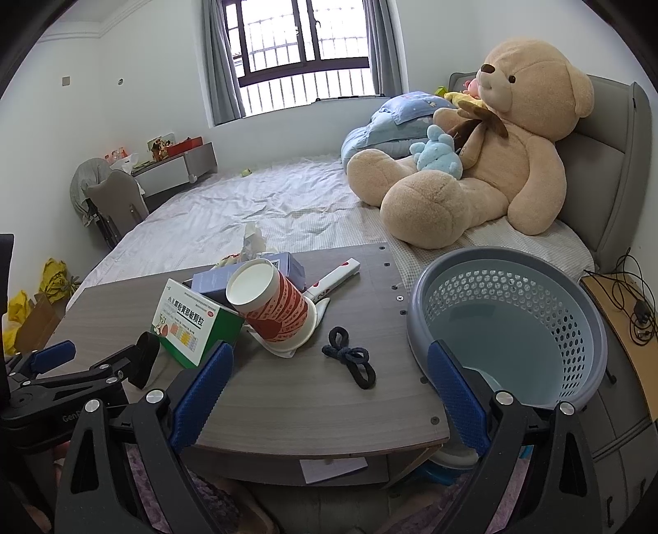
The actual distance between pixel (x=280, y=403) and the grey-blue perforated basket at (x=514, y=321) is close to 380 millimetres.
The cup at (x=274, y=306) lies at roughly 219 millimetres from the camera.
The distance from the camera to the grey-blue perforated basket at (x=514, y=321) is 338 millimetres.
